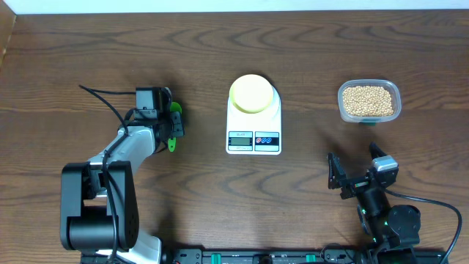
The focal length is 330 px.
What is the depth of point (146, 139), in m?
0.634
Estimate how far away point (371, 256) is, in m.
0.657
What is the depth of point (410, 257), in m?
0.627
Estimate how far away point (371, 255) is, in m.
0.656
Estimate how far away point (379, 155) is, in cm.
73.3
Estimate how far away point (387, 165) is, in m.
0.714
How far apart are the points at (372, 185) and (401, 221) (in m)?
0.109
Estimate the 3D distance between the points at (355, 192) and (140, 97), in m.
0.498
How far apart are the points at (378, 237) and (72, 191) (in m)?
0.557
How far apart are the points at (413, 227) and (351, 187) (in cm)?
13.4
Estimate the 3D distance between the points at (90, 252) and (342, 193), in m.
0.502
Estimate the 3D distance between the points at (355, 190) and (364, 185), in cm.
2.4
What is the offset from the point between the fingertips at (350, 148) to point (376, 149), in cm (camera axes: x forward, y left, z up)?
-1.4, -5.2, -0.1
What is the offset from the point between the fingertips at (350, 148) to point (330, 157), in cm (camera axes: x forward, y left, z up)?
-1.4, 4.9, -1.9
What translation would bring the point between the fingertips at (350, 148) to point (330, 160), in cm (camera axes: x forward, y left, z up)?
-0.9, 4.9, -2.6
